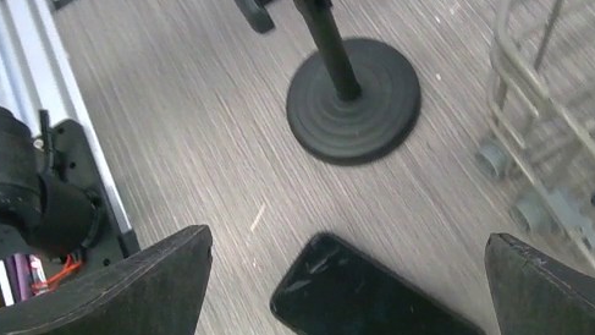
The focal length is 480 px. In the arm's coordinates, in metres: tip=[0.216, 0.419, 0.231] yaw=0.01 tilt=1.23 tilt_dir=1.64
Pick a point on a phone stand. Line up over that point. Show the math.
Phone stand: at (354, 93)
Going straight down, the gripper lands at: (401, 309)
Error right in the picture ~ -0.029 m
Error up in the picture ~ 0.161 m
Picture right, in the arm's axes = (cos(yaw), sin(yaw)) = (cos(0.01), sin(0.01)) = (1.000, 0.010)
Picture up, in the arm's axes = (-sin(yaw), cos(yaw)) = (-0.010, 1.000)
Move = error right * picture right + error up * picture up = -0.029 * (1.000, 0.010) + 0.161 * (-0.010, 1.000) = (-0.031, 0.161) m
Target = tip + move = (0.216, 0.419) + (-0.031, 0.161) = (0.185, 0.580) m
Length of the move = sqrt((-0.031)**2 + 0.161**2) = 0.164 m
Lined up before moving (within 0.02 m)? 0.164 >= 0.02, so no
